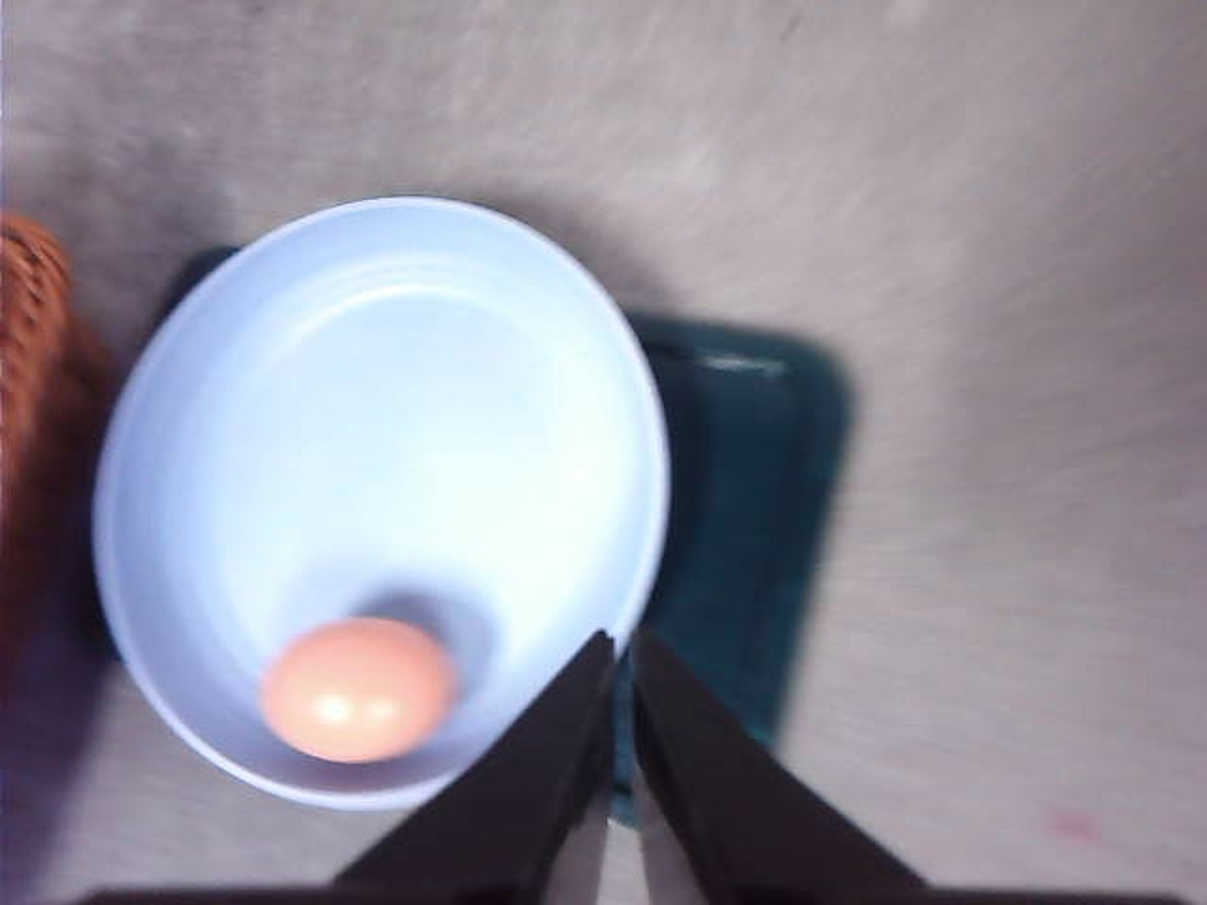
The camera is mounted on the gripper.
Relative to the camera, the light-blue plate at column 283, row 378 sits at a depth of 0.315 meters.
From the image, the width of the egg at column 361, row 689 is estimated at 0.059 meters.
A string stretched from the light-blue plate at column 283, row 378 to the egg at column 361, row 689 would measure 0.123 meters.
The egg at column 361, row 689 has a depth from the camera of 0.255 meters.
